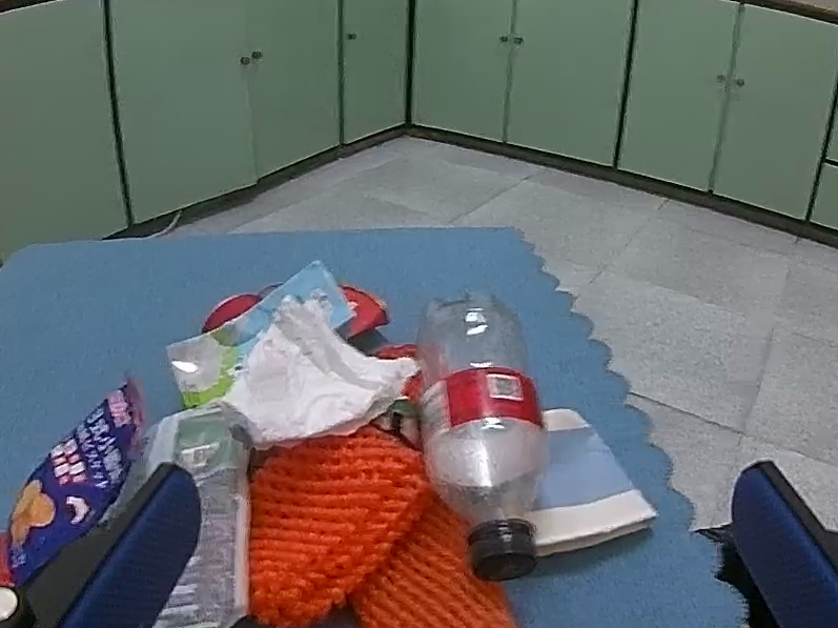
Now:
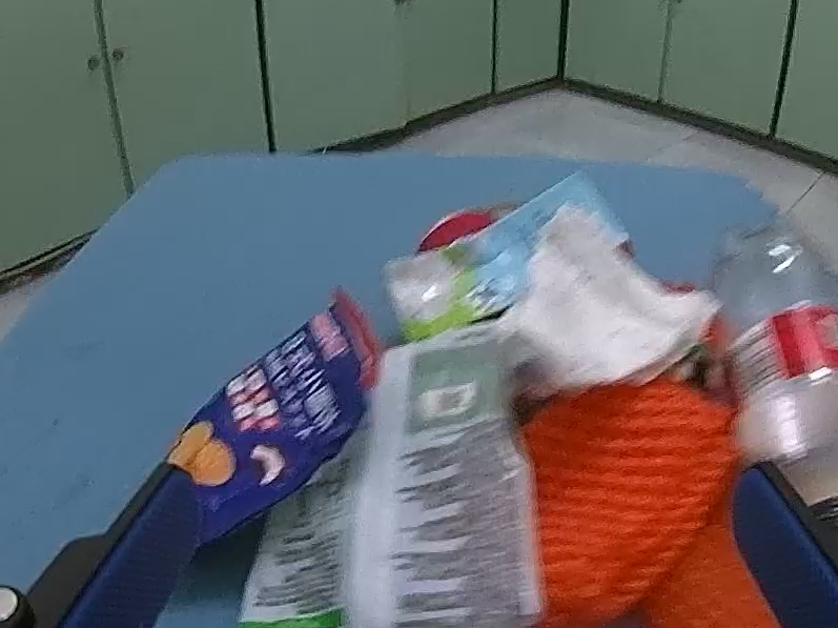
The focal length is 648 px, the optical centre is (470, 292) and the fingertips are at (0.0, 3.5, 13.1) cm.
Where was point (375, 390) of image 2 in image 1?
[151, 450]
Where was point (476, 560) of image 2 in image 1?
[205, 571]
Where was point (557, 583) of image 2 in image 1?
[261, 587]
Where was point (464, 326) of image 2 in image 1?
[226, 395]
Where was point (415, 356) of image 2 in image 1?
[180, 422]
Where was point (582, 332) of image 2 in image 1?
[291, 399]
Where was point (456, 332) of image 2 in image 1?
[215, 401]
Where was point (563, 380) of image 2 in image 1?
[264, 438]
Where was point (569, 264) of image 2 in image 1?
[291, 344]
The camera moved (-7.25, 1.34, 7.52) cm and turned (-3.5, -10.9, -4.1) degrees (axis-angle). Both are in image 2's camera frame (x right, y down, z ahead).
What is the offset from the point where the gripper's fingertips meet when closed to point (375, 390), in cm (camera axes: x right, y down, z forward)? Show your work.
Same point in image 1: (151, 450)
Lens distortion: too large to triangulate
Depth ~ 25.4 cm
Right of the camera = (x - centre x) * depth / focal length = (375 - 470) * 25.4 / 648 = -3.7 cm
Down from the camera = (y - centre y) * depth / focal length = (390 - 292) * 25.4 / 648 = 3.8 cm
From the fingertips = (right, down, depth) - fingertips = (-3.7, 3.8, 25.4) - (0.0, 3.5, 13.1) = (-3.7, 0.3, 12.3) cm
Between the fingers? no
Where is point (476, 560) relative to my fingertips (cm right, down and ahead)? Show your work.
Same point in image 1: (205, 571)
Lens distortion: too large to triangulate
Depth ~ 18.3 cm
Right of the camera ~ 0.2 cm
Down from the camera ~ 8.1 cm
From the fingertips = (right, down, depth) - fingertips = (0.2, 8.1, 18.3) - (0.0, 3.5, 13.1) = (0.2, 4.6, 5.2) cm
Between the fingers? no
